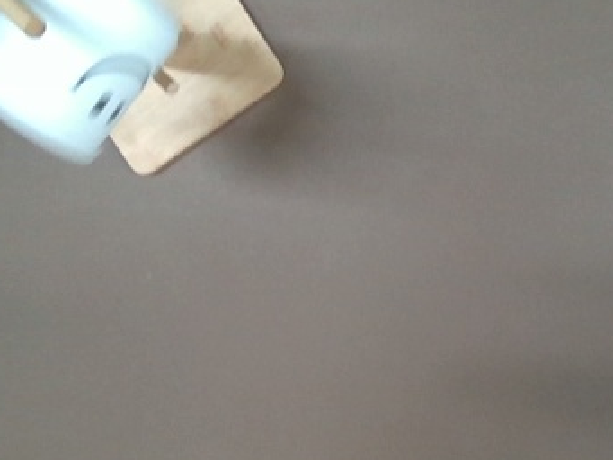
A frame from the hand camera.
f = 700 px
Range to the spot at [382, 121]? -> 0.608 metres
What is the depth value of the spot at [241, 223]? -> 0.634 metres
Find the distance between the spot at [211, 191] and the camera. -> 0.637 metres
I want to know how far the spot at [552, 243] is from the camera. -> 0.588 metres
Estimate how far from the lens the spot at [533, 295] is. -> 0.593 metres
